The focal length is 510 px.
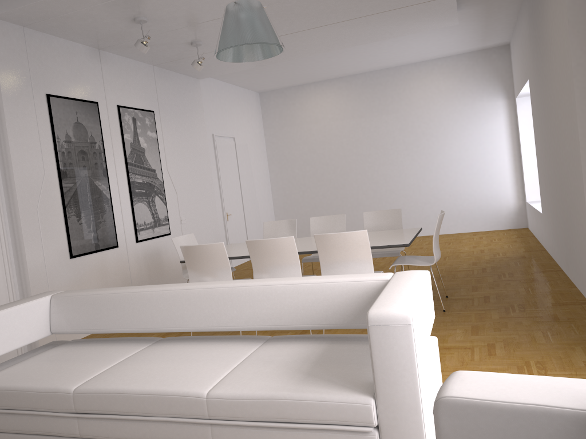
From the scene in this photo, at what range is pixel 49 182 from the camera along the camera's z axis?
209 inches

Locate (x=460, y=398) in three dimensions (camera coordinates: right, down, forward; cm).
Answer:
(39, 45, 119)

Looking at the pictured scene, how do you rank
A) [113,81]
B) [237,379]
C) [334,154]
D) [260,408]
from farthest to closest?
[334,154] > [113,81] > [237,379] > [260,408]

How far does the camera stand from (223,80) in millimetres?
9616

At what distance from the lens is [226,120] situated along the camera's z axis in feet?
31.9

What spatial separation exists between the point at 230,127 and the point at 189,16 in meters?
4.35

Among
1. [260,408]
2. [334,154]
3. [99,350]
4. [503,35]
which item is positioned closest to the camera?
[260,408]

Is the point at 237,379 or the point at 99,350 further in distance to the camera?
the point at 99,350

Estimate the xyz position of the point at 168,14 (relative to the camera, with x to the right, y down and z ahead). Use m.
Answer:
(-1.32, -2.06, 5.36)

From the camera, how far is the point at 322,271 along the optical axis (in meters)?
4.51

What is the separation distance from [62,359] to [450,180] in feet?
28.1

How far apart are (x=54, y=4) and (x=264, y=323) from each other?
12.5ft

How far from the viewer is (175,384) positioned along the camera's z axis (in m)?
2.35

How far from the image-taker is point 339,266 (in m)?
4.43

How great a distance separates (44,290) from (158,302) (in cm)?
269

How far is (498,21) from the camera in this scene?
25.9 ft

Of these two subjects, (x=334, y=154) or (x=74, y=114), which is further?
(x=334, y=154)

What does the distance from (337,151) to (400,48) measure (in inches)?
107

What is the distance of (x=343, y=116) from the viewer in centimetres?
1076

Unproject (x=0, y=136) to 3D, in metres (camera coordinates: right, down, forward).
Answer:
(-2.84, -0.70, 4.93)

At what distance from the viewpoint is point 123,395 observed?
7.82 ft

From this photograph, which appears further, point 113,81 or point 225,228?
point 225,228

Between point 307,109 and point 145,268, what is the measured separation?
571 cm
